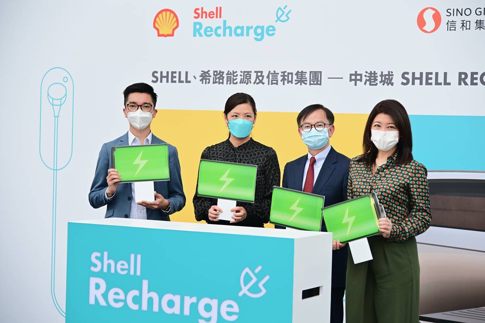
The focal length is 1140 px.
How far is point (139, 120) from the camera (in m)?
5.94
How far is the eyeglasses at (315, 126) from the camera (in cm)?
581.0
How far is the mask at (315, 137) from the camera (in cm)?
578.0
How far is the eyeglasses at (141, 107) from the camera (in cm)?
601.0
